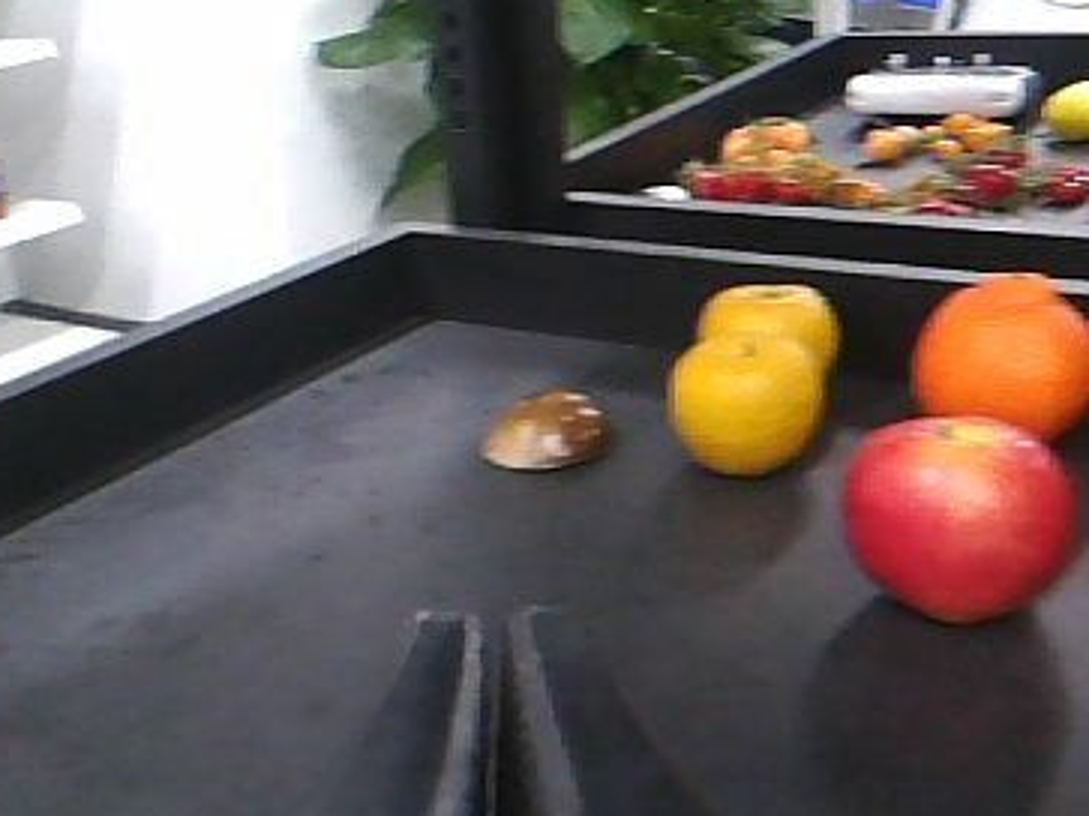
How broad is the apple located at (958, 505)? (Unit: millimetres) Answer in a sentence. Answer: Edge to edge, the apple located at (958, 505) spans 95 millimetres.
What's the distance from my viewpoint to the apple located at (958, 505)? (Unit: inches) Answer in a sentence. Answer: Measured from the camera, the apple located at (958, 505) is 24.6 inches away.
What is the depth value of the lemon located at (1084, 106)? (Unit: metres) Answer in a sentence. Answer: The z-distance from the camera to the lemon located at (1084, 106) is 1.416 metres.
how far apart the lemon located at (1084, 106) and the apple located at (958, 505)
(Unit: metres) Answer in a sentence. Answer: The straight-line distance between the lemon located at (1084, 106) and the apple located at (958, 505) is 0.925 metres.
